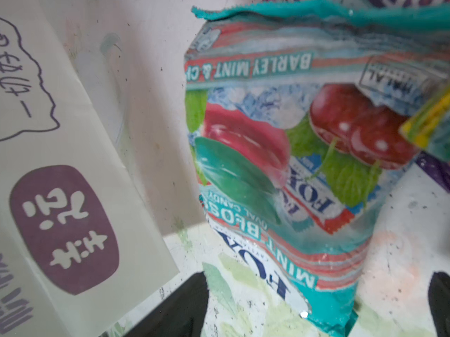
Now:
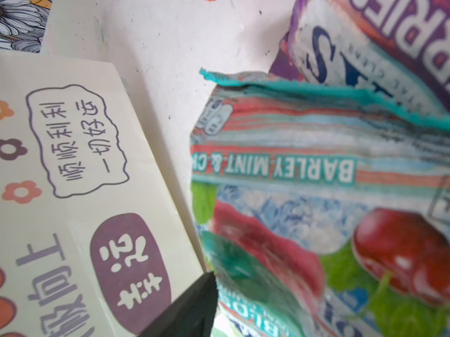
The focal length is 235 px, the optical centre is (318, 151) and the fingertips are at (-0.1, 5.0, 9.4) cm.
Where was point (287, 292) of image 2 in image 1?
[262, 176]
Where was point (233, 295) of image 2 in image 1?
[221, 201]
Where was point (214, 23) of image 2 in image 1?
out of view
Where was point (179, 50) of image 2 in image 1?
[171, 1]
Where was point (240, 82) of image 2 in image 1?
[226, 13]
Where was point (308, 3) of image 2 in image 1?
out of view
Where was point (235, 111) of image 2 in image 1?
[222, 32]
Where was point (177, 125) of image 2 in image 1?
[169, 77]
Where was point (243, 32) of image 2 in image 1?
out of view
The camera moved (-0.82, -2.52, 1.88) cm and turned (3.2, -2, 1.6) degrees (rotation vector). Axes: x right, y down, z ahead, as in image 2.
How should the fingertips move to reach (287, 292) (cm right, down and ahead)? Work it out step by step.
In image 1: (262, 176)
Lens distortion: small
Without the rotation = (262, 176) rotated by (-3.2, 2, -1.6) degrees = (271, 191)
Disparity in y = 191 - 292 = -101 px
Pixels from centre = 191 - 151 = 40 px
Depth = (focal length * move down - pixels from centre * move ahead) / disparity = (235 * (-2.52) - 40 * 1.88) / (-101) = (-592.2 - 75.2) / (-101) = -667.4 / (-101) = 6.6 cm
Right of the camera ≈ -0.9 cm
Down from the camera ≈ 3.7 cm
From the fingertips = (right, down, depth) - fingertips = (-0.9, 3.7, 6.6) - (-0.1, 5.0, 9.4) = (-0.8, -1.3, -2.8) cm
Between the fingers? no
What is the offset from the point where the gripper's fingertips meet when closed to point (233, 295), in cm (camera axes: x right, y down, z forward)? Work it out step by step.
In image 1: (221, 201)
Lens distortion: small
Without the rotation = (221, 201) rotated by (-3.2, 2, -1.6) degrees = (231, 217)
Disparity in y = 217 - 295 = -78 px
Pixels from centre = 217 - 151 = 66 px
Depth = (focal length * move down - pixels from centre * move ahead) / disparity = (235 * (-2.52) - 66 * 1.88) / (-78) = (-592.2 - 124.08) / (-78) = -716.28 / (-78) = 9.2 cm
Right of the camera ≈ -3.3 cm
Down from the camera ≈ 5.2 cm
From the fingertips = (right, down, depth) - fingertips = (-3.3, 5.2, 9.2) - (-0.1, 5.0, 9.4) = (-3.2, 0.2, -0.2) cm
Between the fingers? maybe
